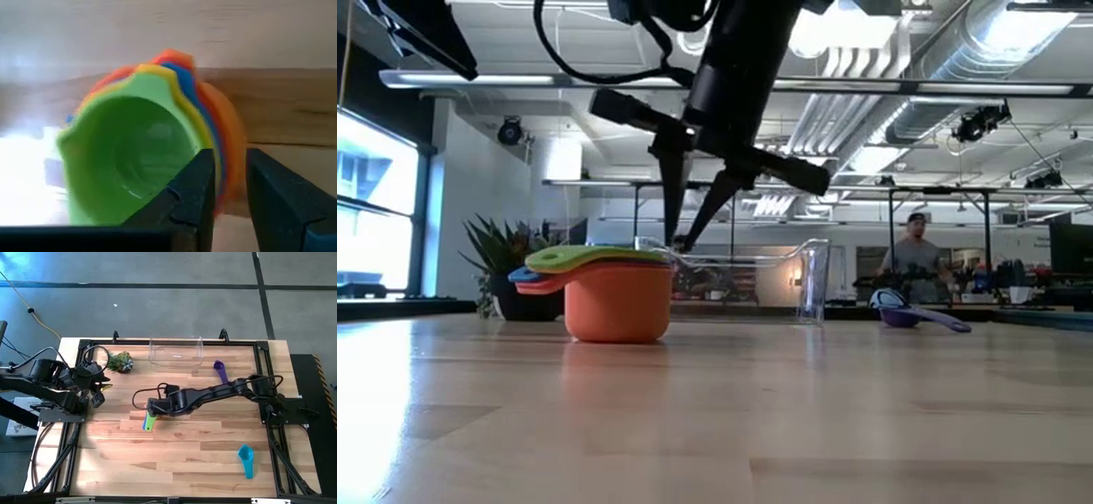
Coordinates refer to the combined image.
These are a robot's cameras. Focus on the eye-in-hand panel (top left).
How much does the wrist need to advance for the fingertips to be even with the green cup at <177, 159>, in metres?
Looks like 0.047 metres.
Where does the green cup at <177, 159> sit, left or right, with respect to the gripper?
I'm going with left.
